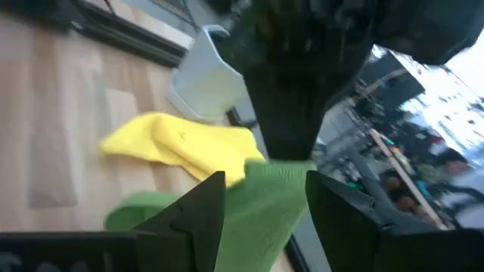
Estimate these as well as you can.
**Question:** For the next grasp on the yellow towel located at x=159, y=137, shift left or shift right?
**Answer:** left

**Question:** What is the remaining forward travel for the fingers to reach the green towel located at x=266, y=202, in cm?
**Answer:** 1.5

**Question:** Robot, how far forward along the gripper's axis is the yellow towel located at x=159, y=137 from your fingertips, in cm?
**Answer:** 23.6

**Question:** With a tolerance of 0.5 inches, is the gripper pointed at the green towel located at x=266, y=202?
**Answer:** No.

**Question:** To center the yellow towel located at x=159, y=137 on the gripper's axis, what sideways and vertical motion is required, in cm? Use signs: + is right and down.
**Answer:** (-13.3, 6.9)

